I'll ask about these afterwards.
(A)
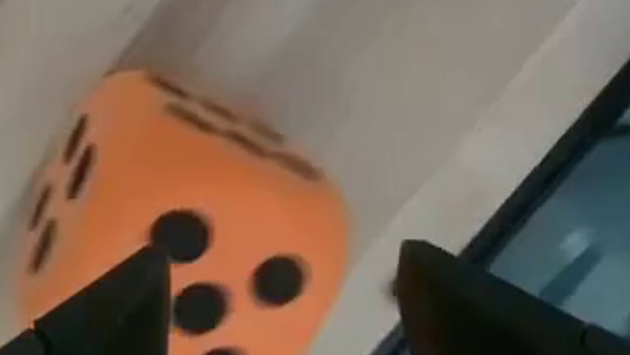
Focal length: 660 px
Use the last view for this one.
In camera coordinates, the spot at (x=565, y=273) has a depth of 35.0 centimetres.
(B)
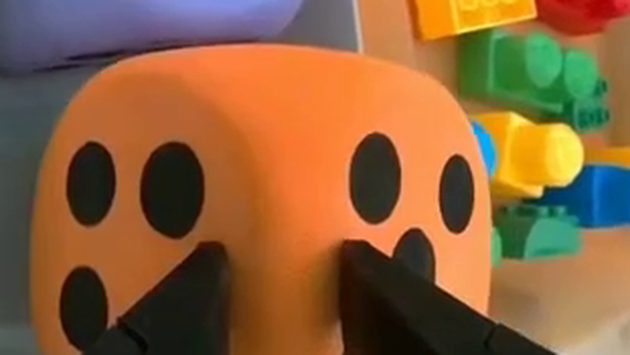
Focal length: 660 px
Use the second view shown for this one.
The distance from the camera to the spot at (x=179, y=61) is 11.2 centimetres.
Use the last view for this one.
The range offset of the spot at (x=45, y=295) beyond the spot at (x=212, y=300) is 4.9 centimetres.
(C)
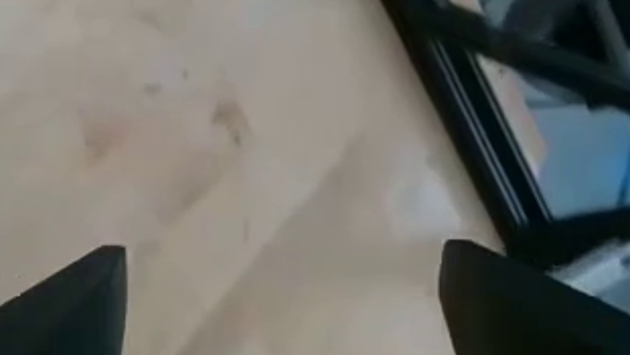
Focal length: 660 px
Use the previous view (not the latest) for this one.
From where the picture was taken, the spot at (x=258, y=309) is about 10.3 centimetres away.
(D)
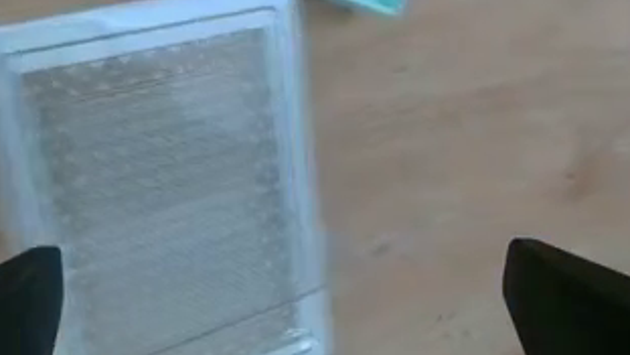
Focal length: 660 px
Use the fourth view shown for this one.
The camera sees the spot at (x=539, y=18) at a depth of 20.6 centimetres.
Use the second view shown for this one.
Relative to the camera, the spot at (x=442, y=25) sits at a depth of 30.6 centimetres.
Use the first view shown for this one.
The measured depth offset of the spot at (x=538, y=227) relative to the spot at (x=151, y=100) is 15.0 centimetres.
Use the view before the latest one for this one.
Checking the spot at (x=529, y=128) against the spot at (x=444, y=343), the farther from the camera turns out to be the spot at (x=529, y=128).
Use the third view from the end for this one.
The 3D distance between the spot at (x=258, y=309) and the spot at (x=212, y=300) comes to 2.2 centimetres.
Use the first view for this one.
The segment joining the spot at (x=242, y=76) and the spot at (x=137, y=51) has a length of 4.0 centimetres.
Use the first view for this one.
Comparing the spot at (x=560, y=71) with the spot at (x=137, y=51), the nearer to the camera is the spot at (x=137, y=51).
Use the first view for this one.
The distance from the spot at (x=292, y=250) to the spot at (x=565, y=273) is 21.6 centimetres.
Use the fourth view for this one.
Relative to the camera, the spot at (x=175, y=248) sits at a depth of 13.4 centimetres.
